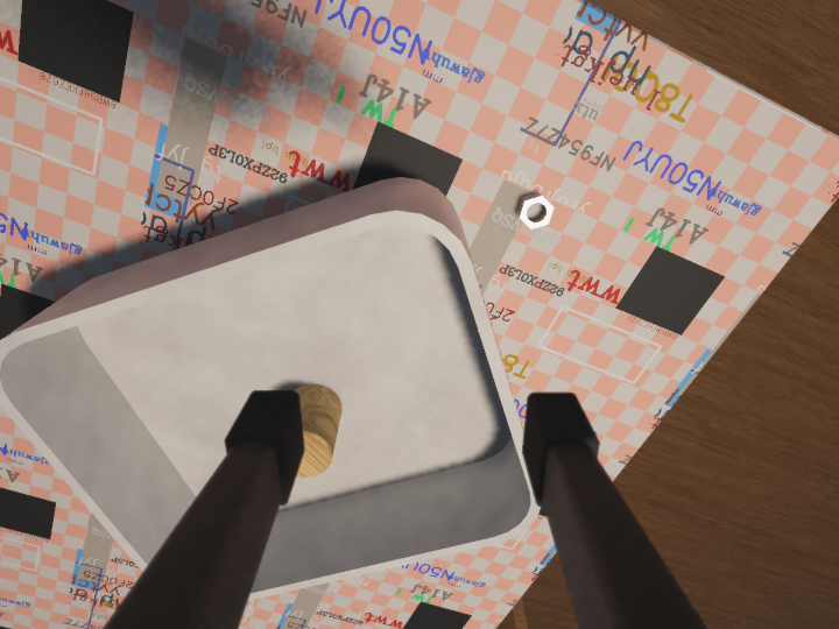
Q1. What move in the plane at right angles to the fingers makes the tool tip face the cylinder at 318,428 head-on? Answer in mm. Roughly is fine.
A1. Left: 68 mm, then down: 149 mm.

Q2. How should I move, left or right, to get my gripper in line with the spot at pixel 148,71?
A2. Left.

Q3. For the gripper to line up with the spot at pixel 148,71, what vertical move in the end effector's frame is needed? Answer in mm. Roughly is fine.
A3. Up: 72 mm.

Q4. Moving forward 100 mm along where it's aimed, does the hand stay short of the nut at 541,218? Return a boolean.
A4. True

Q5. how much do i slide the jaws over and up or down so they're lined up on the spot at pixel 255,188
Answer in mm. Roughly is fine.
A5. Left: 105 mm, then up: 5 mm.

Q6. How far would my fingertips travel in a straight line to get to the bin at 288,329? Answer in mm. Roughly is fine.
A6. 284 mm.

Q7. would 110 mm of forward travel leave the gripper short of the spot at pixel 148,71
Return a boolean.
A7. True

